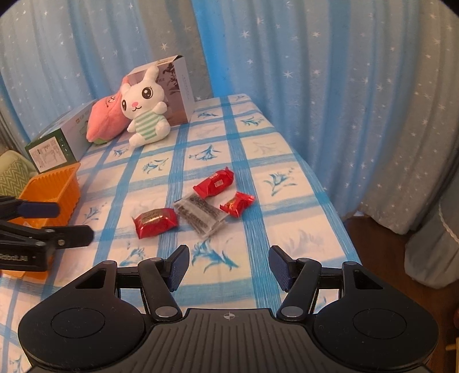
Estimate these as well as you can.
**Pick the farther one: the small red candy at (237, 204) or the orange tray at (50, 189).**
orange tray

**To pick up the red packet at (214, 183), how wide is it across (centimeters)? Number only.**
3.1

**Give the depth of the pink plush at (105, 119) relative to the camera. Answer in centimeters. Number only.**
51.5

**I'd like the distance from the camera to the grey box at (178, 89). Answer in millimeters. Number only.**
492

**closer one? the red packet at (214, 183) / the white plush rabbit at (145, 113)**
red packet

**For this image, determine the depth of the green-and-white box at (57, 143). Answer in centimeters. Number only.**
47.4

